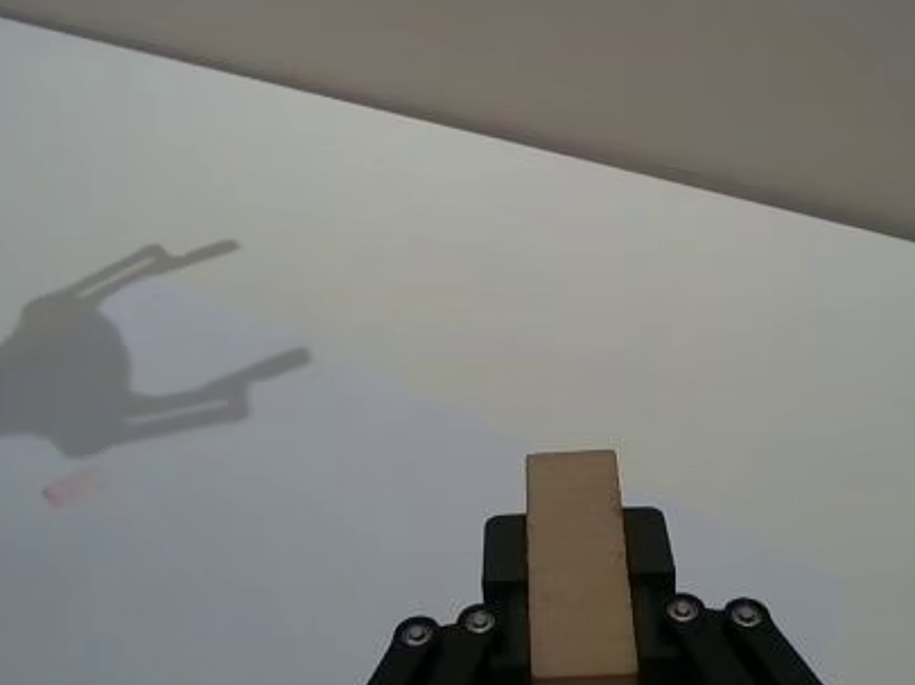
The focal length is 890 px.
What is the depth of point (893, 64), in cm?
35.7
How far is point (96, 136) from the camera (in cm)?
46.8
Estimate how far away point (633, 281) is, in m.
0.363
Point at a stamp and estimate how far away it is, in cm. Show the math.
Position in the image: (577, 584)
Opposite edges: (530, 586), (629, 583)
Span in pixels = sqrt((629 - 530)^2 + (586 - 583)^2) = 99 px
Physical span ≈ 1.7 cm
Distance from the camera = focal length * physical span / span in pixels = 890 * 1.7 / 99 = 15.3 cm
